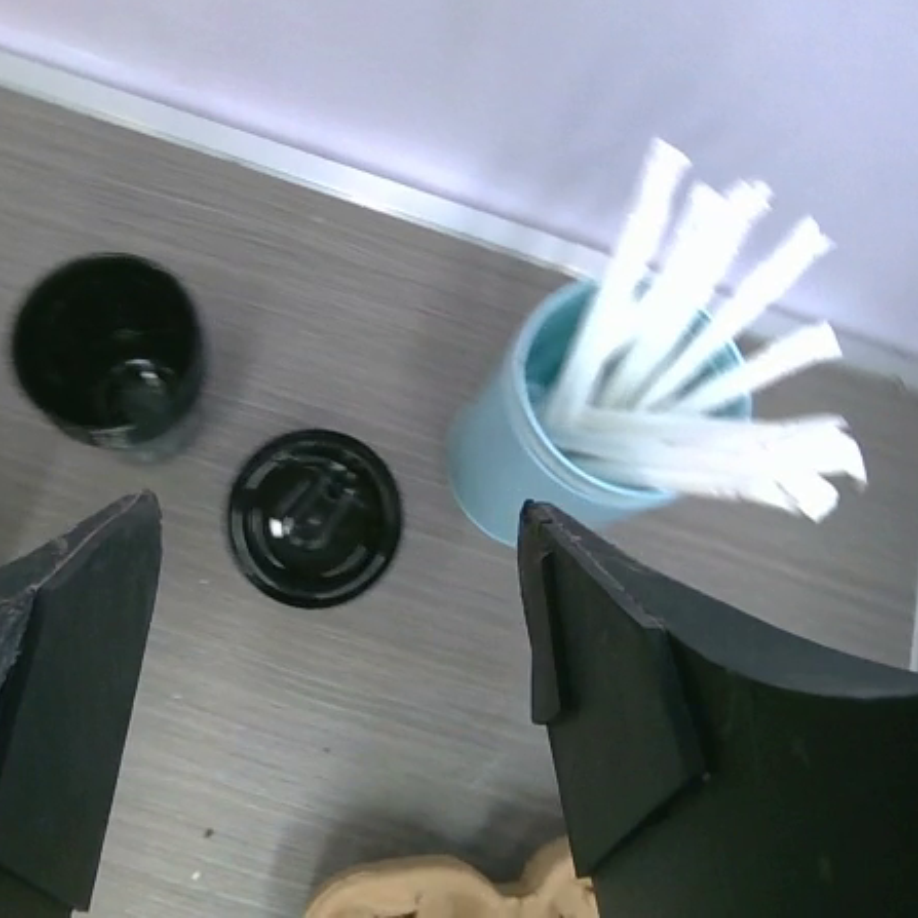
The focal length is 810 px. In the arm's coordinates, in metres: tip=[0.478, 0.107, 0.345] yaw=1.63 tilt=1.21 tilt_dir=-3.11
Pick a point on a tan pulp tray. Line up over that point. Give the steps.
Tan pulp tray: pixel (422, 886)
Where the gripper would land: (293, 646)
Gap right in the image ≈ 0.062 m
Gap up in the image ≈ -0.111 m
Image right, in the arm's axes = (cos(yaw), sin(yaw)) = (cos(1.63), sin(1.63)) = (-0.059, 0.998)
Image up, in the arm's axes = (-sin(yaw), cos(yaw)) = (-0.998, -0.059)
Move = gap right × image right + gap up × image up = 0.062 × (-0.059, 0.998) + (-0.111) × (-0.998, -0.059) = (0.107, 0.068) m
Goal = tip + move = (0.478, 0.107) + (0.107, 0.068) = (0.585, 0.175) m
Distance to move = √(0.107² + 0.068²) = 0.127 m
Lined up before moving (within 0.02 m)? 0.127 ≥ 0.02, so no
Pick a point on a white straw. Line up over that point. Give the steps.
White straw: pixel (806, 245)
Where the gripper would land: (293, 646)
Gap right in the image ≈ 0.200 m
Gap up in the image ≈ 0.147 m
Image right, in the arm's axes = (cos(yaw), sin(yaw)) = (cos(1.63), sin(1.63)) = (-0.059, 0.998)
Image up, in the arm's axes = (-sin(yaw), cos(yaw)) = (-0.998, -0.059)
Move = gap right × image right + gap up × image up = 0.200 × (-0.059, 0.998) + 0.147 × (-0.998, -0.059) = (-0.159, 0.191) m
Goal = tip + move = (0.478, 0.107) + (-0.159, 0.191) = (0.319, 0.298) m
Distance to move = √((-0.159)² + 0.191²) = 0.249 m
Lined up before moving (within 0.02 m)? 0.249 ≥ 0.02, so no
